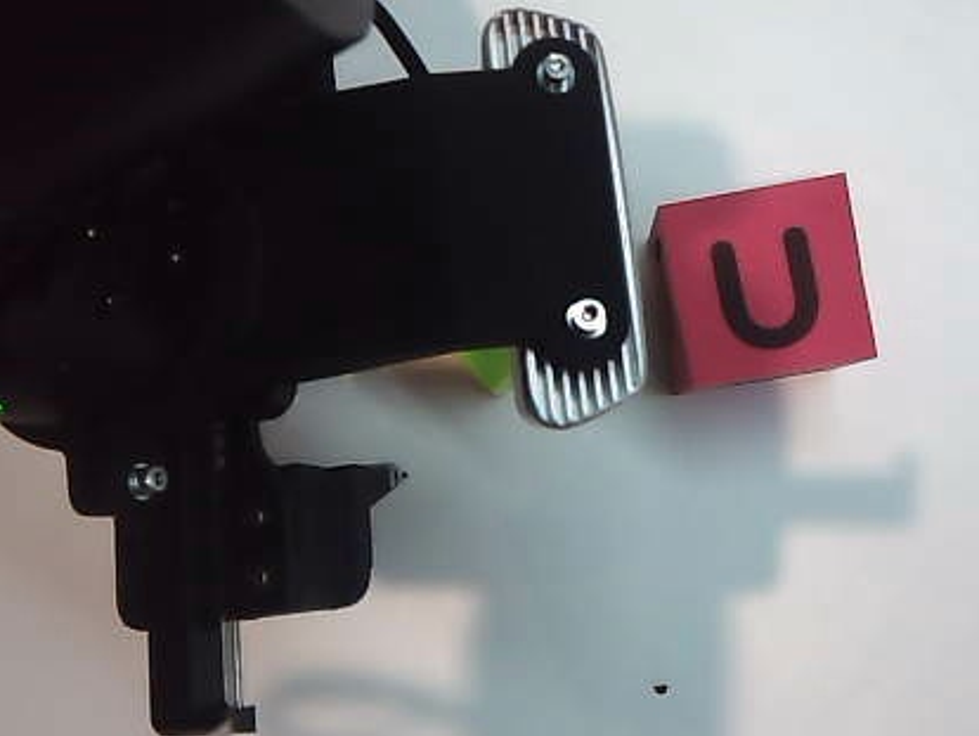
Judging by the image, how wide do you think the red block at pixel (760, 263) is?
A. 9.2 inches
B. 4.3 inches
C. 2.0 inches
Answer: C
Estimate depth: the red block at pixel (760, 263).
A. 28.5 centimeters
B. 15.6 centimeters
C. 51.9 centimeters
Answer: A
